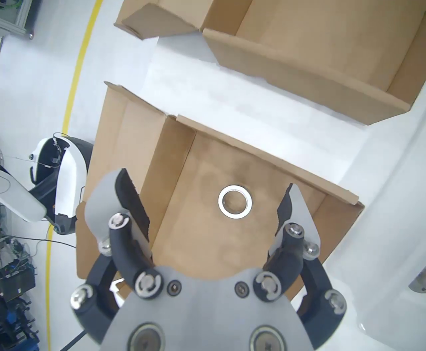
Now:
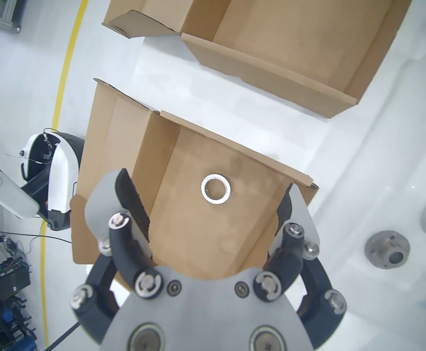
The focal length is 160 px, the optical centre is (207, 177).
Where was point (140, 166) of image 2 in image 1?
[152, 173]
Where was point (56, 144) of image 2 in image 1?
[65, 148]
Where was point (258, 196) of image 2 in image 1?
hidden
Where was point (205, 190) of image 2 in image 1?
[223, 202]
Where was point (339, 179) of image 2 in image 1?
[378, 194]
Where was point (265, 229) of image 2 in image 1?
hidden
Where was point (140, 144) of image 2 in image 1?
[153, 151]
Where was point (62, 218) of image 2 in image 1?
[69, 223]
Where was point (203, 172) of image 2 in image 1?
[221, 183]
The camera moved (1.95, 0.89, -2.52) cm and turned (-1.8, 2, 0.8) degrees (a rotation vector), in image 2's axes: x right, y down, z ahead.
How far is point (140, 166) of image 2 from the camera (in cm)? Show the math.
In image 1: (152, 173)
Lens distortion: small
Corrected for the turn = (152, 173) rotated by (1.8, -2, -0.8) degrees = (146, 169)
Disparity in x = 146 - 140 = 6 px, too small to triangulate
Estimated depth ≈ 24.9 cm
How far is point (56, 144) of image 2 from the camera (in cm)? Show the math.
In image 1: (65, 148)
Lens distortion: too large to triangulate
Estimated depth ≈ 104.5 cm
